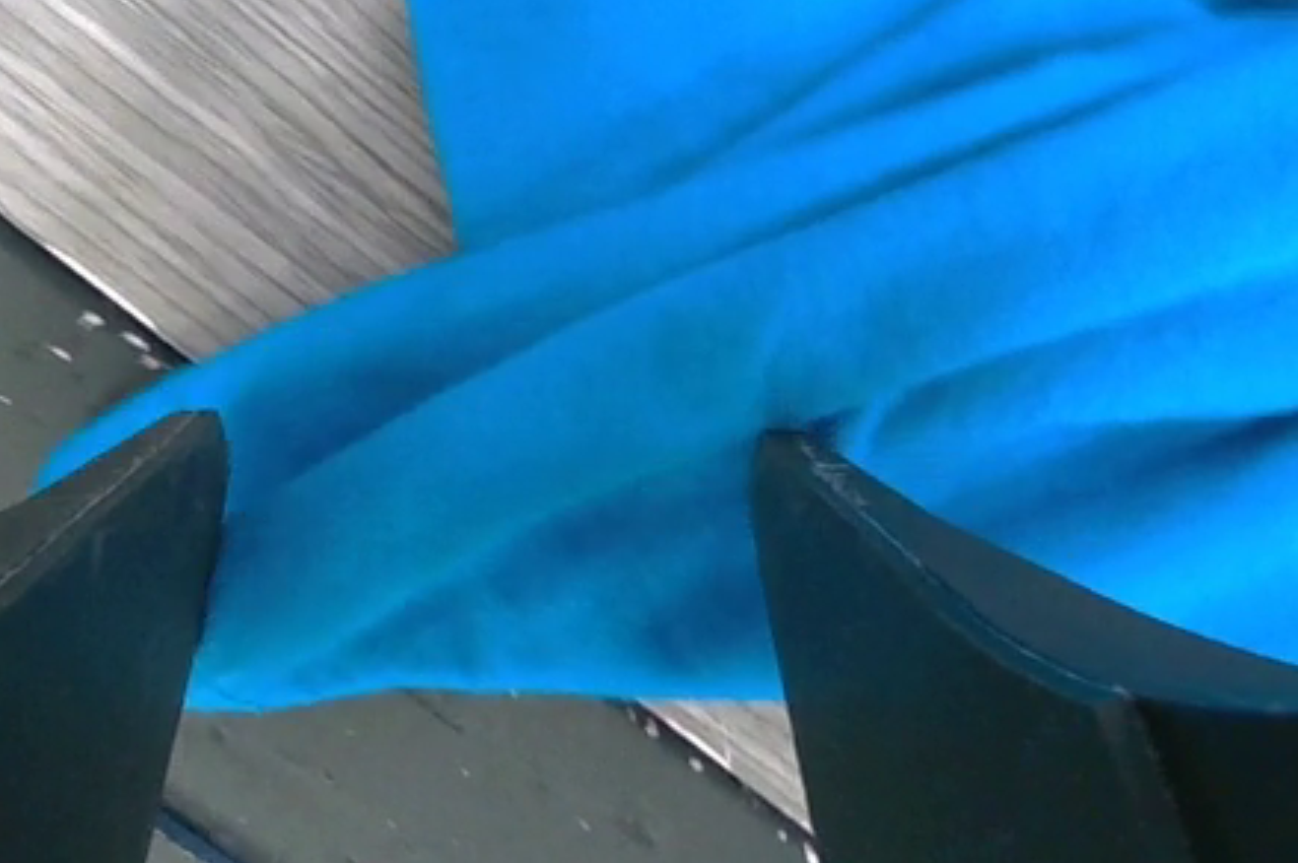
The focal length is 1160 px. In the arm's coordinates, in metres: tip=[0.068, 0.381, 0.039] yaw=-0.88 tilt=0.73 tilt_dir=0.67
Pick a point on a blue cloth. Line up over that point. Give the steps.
Blue cloth: at (929, 4)
Where the gripper would land: (482, 460)
Offset right in the image ≈ 0.060 m
Offset up in the image ≈ 0.060 m
Image right, in the arm's axes = (cos(yaw), sin(yaw)) = (cos(-0.88), sin(-0.88)) = (0.637, -0.771)
Image up, in the arm's axes = (-sin(yaw), cos(yaw)) = (0.771, 0.637)
Move = offset right × image right + offset up × image up = 0.060 × (0.637, -0.771) + 0.060 × (0.771, 0.637) = (0.084, -0.008) m
Goal = tip + move = (0.068, 0.381) + (0.084, -0.008) = (0.152, 0.373) m
Length of the move = √(0.084² + (-0.008)²) = 0.084 m
Lined up before moving (within 0.02 m)? 0.084 ≥ 0.02, so no
